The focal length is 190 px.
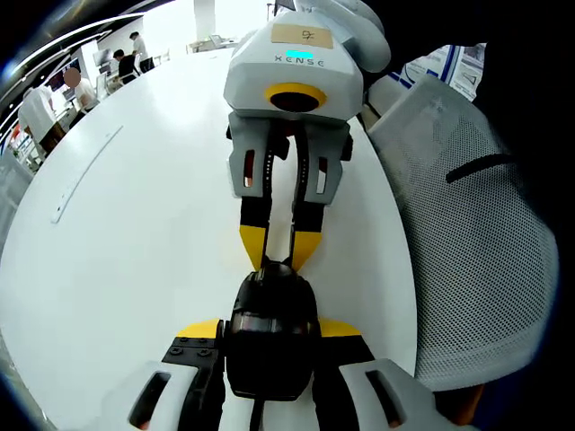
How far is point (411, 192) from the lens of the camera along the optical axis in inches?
9.34

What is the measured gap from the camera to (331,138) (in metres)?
0.120

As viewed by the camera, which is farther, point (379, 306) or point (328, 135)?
point (379, 306)

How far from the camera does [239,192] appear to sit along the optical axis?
0.473ft

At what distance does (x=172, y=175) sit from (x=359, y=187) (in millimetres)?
255

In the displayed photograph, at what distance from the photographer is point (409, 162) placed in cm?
23.8

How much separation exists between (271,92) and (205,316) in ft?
0.558

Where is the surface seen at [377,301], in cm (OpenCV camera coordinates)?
(10.1, 7.7, 16.4)

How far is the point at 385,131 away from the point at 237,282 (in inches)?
13.56

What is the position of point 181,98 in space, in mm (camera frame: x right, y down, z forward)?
(-253, -334, 367)

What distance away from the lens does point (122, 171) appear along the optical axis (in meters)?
0.227

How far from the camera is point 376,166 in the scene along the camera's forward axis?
267 mm

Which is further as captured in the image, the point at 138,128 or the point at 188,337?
the point at 138,128

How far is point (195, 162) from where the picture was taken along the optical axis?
23.9cm

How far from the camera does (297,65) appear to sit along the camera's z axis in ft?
0.162

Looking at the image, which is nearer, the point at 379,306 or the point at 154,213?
the point at 379,306

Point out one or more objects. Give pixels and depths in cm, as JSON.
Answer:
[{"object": "tape measure", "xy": [270, 360], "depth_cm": 6.8}]

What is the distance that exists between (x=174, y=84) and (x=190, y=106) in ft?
0.940
